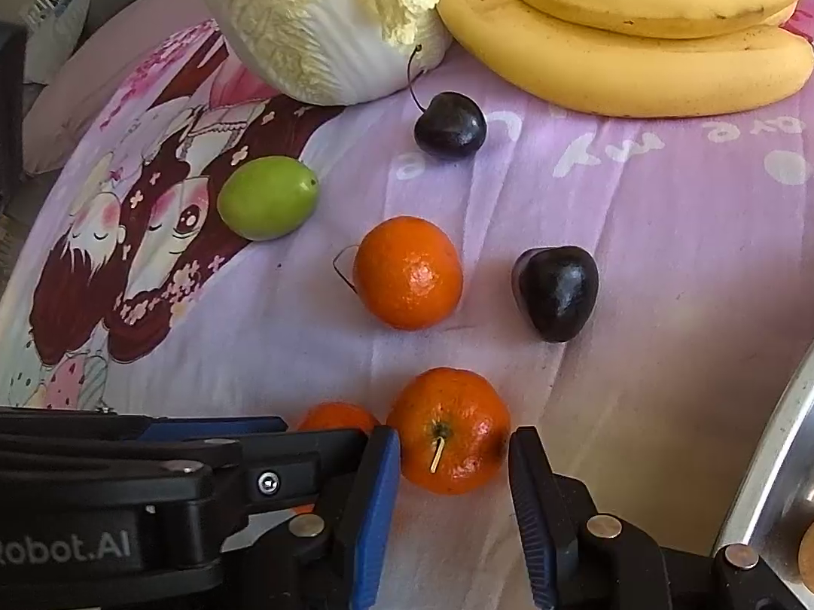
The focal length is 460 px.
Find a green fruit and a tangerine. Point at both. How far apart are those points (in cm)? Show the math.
Green fruit: at (271, 195), depth ~ 17.9 cm
Tangerine: at (450, 419), depth ~ 11.6 cm
Difference in the image plane ~ 10.7 cm
Depth difference = 17.9 - 11.6 = 6.3 cm
Straight-line distance = sqrt(difference in the image plane**2 + depth difference**2) = sqrt(10.7**2 + 6.3**2) = 12.4 cm
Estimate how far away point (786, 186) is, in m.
0.125
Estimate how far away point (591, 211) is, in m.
0.150
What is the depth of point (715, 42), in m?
0.131
